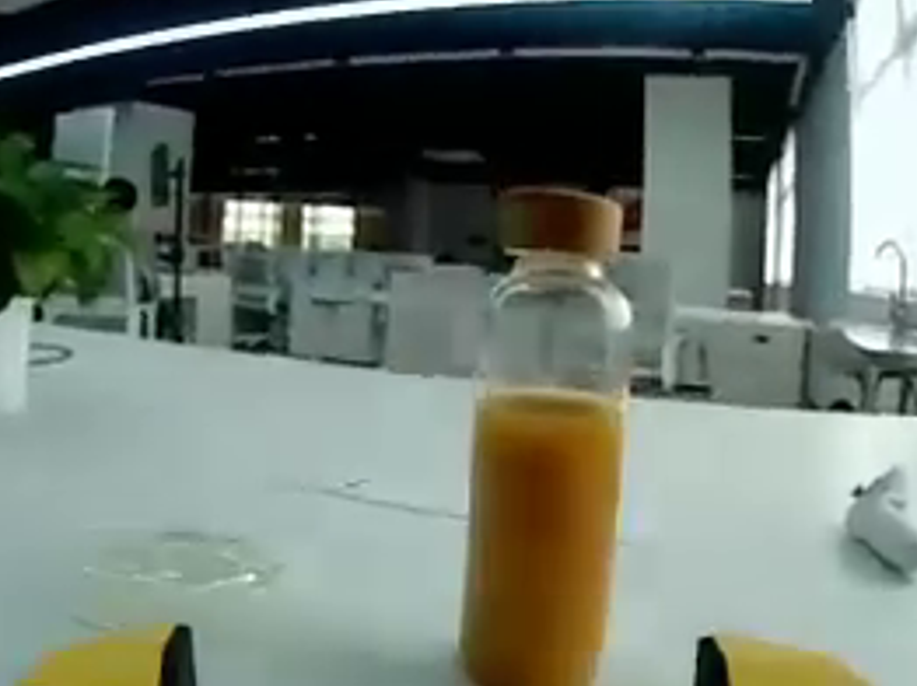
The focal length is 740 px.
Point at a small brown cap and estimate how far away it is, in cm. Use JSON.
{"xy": [547, 222], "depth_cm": 29.1}
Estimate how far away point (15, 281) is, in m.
0.661
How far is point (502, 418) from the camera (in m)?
0.296
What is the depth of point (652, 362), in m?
2.921
